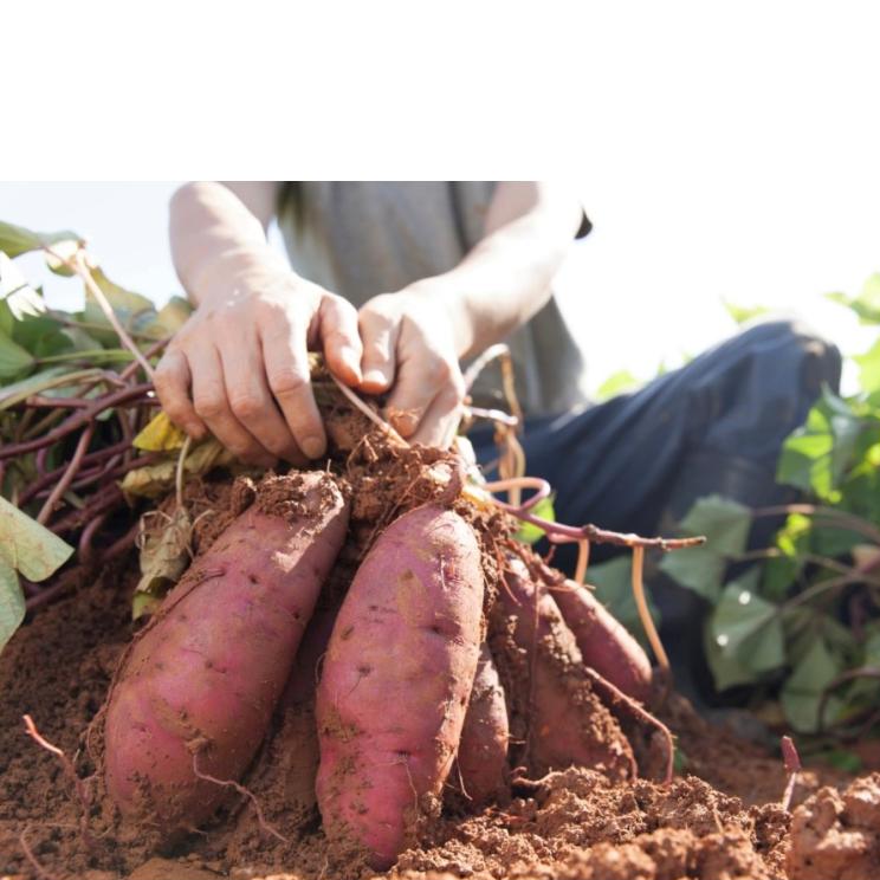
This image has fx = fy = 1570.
the cluster of sweet potatoes near (373, 679)–the dirt-covered sweet potato near (220, 657) distance: 7.6 cm.
the cluster of sweet potatoes near (373, 679) range from camera: 77.1 cm.
which nearer the dirt-covered sweet potato near (220, 657) vs the gray shirt near (416, 250): The dirt-covered sweet potato.
point (86, 627) vs the dark blue pants near (683, 434) nearer: Point (86, 627).
farther of point (89, 746) and point (840, 709): Point (840, 709).
dist the dark blue pants near (683, 434) to the gray shirt near (416, 250): 32.6 cm.
depth to point (375, 809): 75.4 cm.
